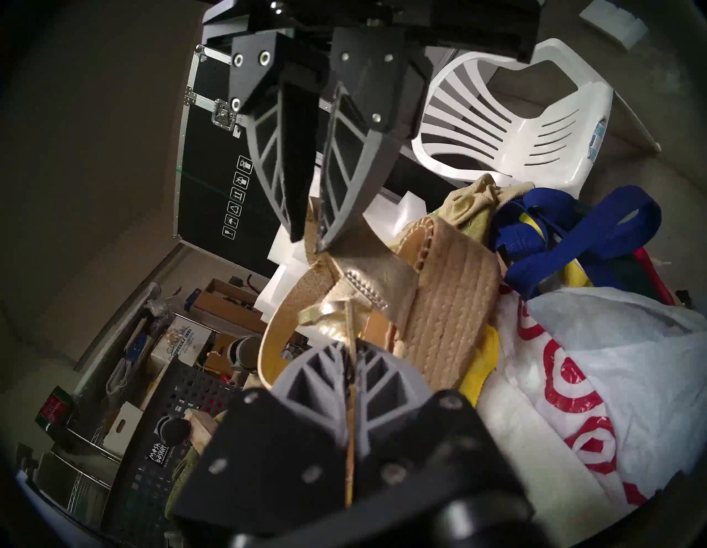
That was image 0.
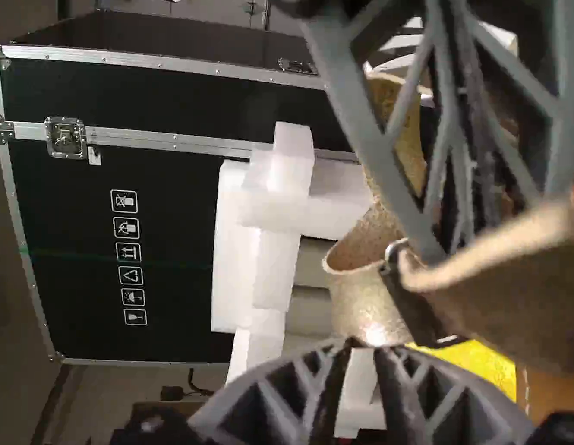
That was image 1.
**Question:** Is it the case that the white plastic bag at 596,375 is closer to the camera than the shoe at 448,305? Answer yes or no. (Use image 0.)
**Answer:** yes

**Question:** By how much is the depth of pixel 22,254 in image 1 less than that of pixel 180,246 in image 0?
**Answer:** 1.69 metres

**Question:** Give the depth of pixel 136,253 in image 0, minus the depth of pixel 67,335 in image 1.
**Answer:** 1.15 metres

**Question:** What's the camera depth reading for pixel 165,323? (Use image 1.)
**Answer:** about 1.40 metres

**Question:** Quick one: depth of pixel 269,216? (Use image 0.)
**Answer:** about 1.28 metres

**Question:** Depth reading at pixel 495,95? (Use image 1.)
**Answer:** about 0.07 metres

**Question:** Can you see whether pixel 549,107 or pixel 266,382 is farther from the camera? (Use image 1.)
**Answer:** pixel 266,382

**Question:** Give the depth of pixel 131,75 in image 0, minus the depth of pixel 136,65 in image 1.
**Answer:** 0.89 metres

